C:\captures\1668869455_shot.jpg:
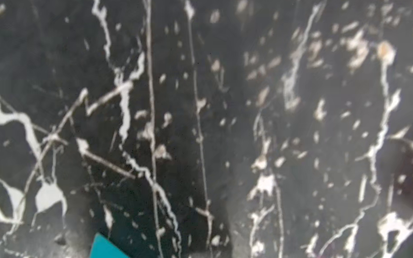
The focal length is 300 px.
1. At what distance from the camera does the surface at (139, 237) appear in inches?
3.9 inches.
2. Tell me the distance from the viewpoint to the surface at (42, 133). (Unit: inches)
3.4 inches.
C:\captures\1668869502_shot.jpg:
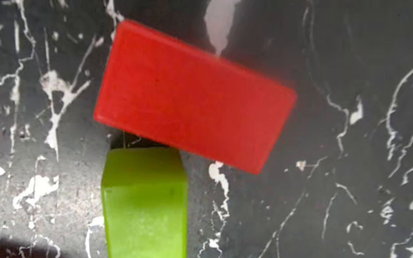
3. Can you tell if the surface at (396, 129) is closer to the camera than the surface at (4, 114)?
Nope.
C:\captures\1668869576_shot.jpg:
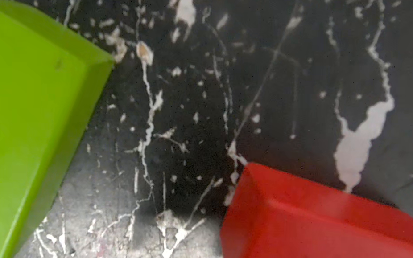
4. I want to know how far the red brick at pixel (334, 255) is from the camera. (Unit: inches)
3.1 inches.
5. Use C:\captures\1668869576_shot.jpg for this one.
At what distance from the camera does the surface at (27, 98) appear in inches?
2.6 inches.
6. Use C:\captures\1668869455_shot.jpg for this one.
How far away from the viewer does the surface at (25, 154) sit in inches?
3.4 inches.
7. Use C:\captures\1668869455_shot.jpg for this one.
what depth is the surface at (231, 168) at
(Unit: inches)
3.9 inches.
